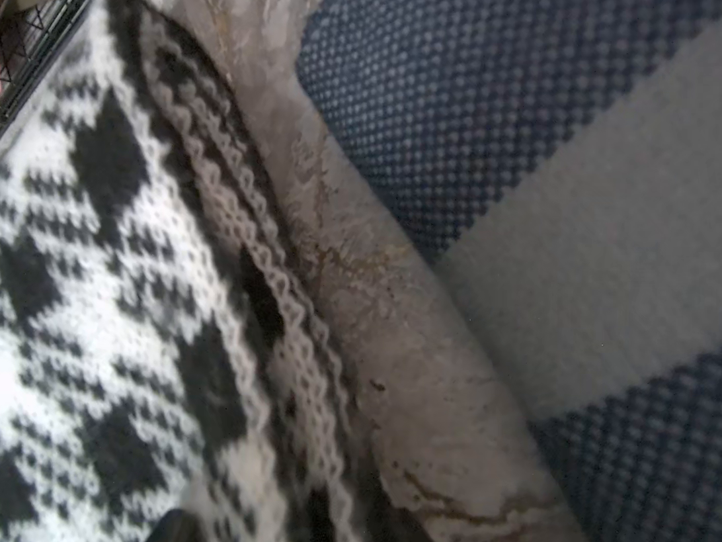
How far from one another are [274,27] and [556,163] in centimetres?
8.6

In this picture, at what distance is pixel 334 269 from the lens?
0.116 m

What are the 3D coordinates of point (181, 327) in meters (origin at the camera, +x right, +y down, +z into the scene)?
(-0.037, 0.011, 0.085)

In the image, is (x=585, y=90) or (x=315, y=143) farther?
(x=315, y=143)

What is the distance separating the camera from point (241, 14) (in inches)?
5.00

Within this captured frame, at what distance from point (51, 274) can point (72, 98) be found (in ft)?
0.120

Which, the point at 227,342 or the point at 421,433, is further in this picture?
the point at 421,433

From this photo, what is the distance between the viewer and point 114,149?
0.086m

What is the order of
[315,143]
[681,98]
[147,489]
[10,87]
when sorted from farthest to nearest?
1. [10,87]
2. [315,143]
3. [147,489]
4. [681,98]

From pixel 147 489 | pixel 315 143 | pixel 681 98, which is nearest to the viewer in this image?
pixel 681 98

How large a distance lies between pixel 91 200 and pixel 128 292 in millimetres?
20

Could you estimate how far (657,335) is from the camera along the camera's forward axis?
70 millimetres

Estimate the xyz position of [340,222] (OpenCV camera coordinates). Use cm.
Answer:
(-0.6, -1.1, 11.5)

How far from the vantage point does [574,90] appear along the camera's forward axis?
0.241ft

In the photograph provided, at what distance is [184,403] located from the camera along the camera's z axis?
85mm

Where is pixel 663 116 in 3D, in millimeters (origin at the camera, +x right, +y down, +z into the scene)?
(41, -20, 70)

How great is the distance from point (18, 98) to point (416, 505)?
0.197m

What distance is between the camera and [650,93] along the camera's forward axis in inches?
2.76

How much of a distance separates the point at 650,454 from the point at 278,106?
107 millimetres

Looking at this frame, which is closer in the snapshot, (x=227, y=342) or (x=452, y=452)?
(x=227, y=342)

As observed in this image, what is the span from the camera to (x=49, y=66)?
6.11 inches

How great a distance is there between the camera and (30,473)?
0.103 metres

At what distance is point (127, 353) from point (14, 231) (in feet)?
0.142
